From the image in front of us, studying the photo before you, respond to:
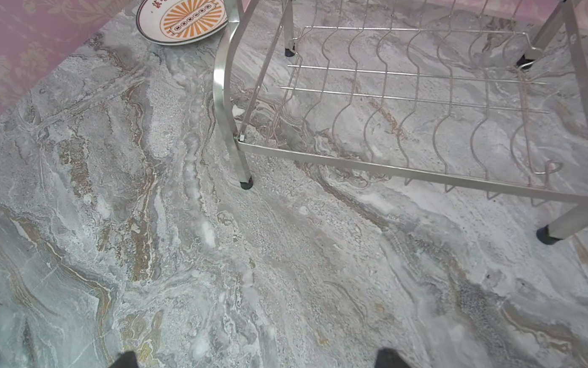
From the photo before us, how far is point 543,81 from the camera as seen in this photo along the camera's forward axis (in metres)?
0.415

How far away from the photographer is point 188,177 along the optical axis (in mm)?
362

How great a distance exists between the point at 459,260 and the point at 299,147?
0.208 metres

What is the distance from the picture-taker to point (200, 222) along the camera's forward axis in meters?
0.331

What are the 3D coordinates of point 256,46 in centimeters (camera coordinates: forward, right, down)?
(48.3, -6.5, -21.1)

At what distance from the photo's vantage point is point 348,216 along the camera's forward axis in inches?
13.03

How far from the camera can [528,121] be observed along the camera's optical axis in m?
0.386

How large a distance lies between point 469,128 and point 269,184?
25.0 cm

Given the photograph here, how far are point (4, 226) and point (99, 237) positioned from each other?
15.2 cm

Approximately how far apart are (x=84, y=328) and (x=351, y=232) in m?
0.309

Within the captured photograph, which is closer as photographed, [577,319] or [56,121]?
[577,319]

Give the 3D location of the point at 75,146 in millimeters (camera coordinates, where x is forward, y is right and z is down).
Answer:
(395, -334, -55)

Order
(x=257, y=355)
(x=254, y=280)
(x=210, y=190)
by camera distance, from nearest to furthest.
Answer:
1. (x=257, y=355)
2. (x=254, y=280)
3. (x=210, y=190)

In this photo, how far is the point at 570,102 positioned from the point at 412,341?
33.6 centimetres

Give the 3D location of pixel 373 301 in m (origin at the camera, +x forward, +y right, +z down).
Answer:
(0.286, 0.076, 0.108)

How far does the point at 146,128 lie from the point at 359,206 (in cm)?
32.0

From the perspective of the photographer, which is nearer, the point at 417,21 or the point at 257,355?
the point at 257,355

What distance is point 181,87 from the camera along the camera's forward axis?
1.461 feet

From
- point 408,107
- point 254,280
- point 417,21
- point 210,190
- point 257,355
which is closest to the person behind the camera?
point 257,355

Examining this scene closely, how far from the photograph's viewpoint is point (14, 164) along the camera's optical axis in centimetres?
38.1

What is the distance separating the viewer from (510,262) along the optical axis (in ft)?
0.995

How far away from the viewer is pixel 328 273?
299mm

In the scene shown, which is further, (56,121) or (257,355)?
(56,121)
